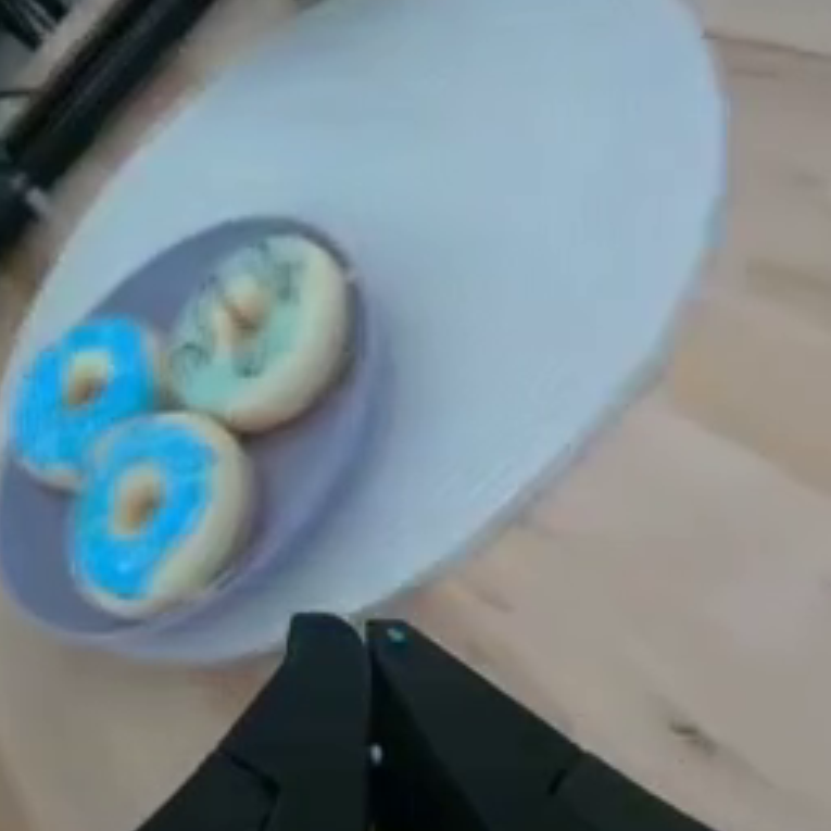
check: width of the white donut near <262, 337> < 10 cm?
Answer: yes
How far from the camera would you say the blue donut near <96, 376> is? Use cm. Digits only.
Answer: 46.3
